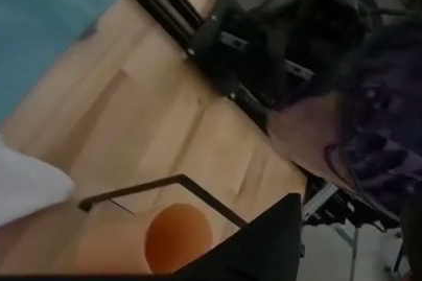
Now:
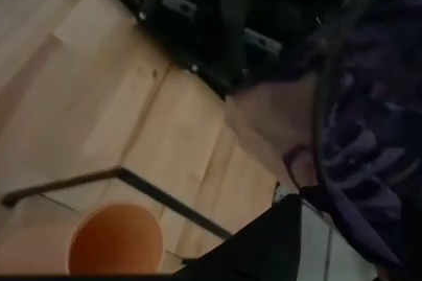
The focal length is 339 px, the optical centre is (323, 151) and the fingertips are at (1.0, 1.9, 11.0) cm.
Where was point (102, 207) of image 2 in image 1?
[167, 206]
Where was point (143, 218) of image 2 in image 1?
[197, 218]
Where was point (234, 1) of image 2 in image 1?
[277, 38]
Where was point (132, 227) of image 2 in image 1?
[188, 224]
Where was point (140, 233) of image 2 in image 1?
[194, 230]
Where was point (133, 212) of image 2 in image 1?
[190, 212]
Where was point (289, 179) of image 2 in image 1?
[330, 171]
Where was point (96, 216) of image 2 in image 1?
[164, 212]
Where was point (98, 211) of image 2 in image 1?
[163, 210]
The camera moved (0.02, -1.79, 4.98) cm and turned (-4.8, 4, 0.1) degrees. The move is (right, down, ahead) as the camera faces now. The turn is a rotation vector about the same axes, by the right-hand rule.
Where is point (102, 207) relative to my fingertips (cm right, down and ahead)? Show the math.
In image 1: (167, 206)
Lens distortion: small
With the camera's turn undone = (167, 206) rotated by (4.8, -4, -0.1) degrees = (139, 179)
Disparity in x = 139 - 102 = 37 px
Pixels from centre = 139 - 323 = -184 px
Depth = (focal length · move right - pixels from centre · move ahead) / disparity = (339 · 0.02 - (-184) · 4.98) / 37 = (6.78 - (-916.32)) / 37 = 923.1 / 37 = 24.9 cm
Right of the camera ≈ -16.4 cm
Down from the camera ≈ 4.1 cm
From the fingertips = (right, down, depth) - fingertips = (-16.4, 4.1, 24.9) - (1.0, 1.9, 11.0) = (-17.4, 2.2, 13.9) cm
Would closing now pinch that exact spot? no
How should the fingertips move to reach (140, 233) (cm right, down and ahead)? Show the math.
In image 1: (194, 230)
Lens distortion: small
With the camera's turn undone = (194, 230) rotated by (4.8, -4, -0.1) degrees = (169, 203)
Disparity in y = 203 - 233 = -30 px
Pixels from centre = 203 - 151 = 52 px
Depth = (focal length · move down - pixels from centre · move ahead) / disparity = (339 · (-1.79) - 52 · 4.98) / (-30) = (-606.81 - 258.96) / (-30) = -865.77 / (-30) = 28.9 cm
Right of the camera ≈ -15.8 cm
Down from the camera ≈ 7.0 cm
From the fingertips = (right, down, depth) - fingertips = (-15.8, 7.0, 28.9) - (1.0, 1.9, 11.0) = (-16.8, 5.1, 17.9) cm
Would closing now pinch that exact spot? no
